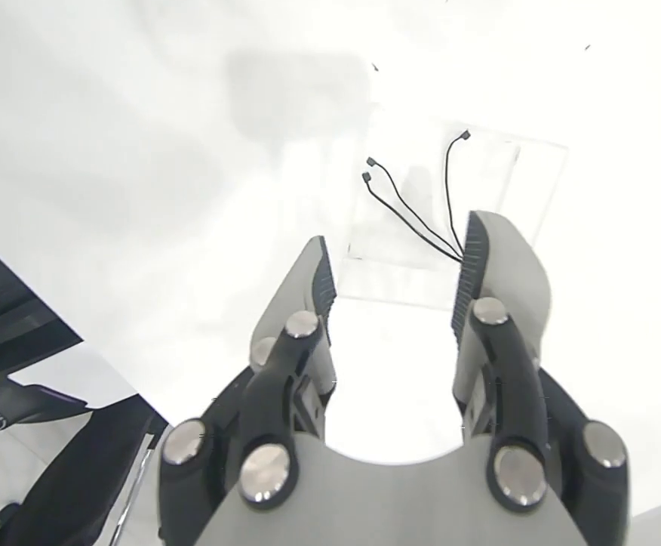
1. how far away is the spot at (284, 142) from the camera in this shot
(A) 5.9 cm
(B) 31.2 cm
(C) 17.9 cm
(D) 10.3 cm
C
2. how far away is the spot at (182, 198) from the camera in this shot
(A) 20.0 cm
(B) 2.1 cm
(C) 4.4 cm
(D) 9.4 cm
A
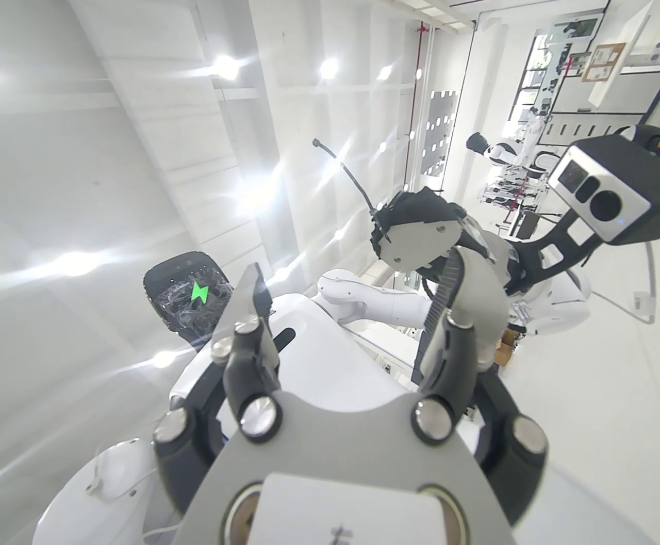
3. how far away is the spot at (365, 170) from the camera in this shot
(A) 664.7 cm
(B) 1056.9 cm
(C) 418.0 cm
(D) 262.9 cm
A
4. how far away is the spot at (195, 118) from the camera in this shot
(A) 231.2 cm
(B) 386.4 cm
B
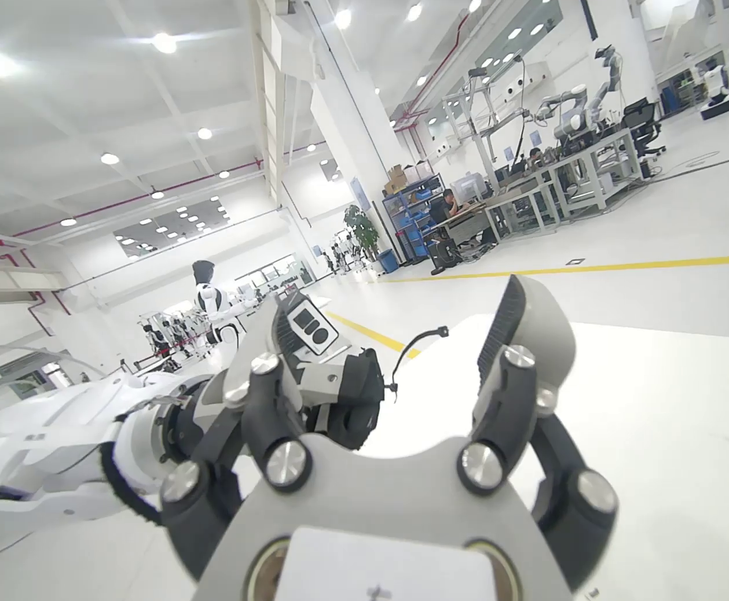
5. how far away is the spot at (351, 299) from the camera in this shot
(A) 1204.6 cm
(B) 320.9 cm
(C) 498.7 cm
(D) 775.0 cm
C
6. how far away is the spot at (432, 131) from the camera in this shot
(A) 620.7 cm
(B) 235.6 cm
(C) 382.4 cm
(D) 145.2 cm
A
